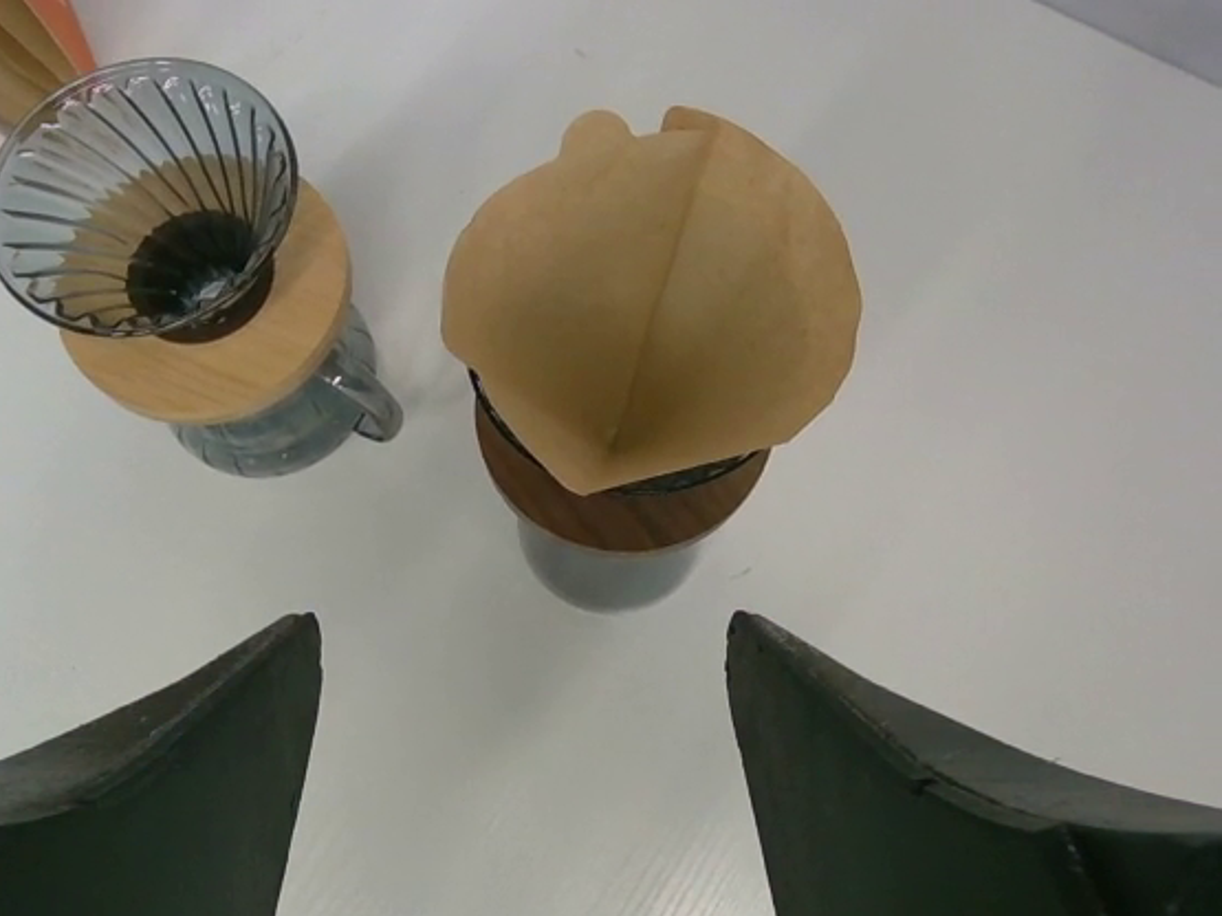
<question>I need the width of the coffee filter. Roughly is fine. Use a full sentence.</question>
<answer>A grasp on the coffee filter requires a jaw opening of about 104 millimetres.</answer>
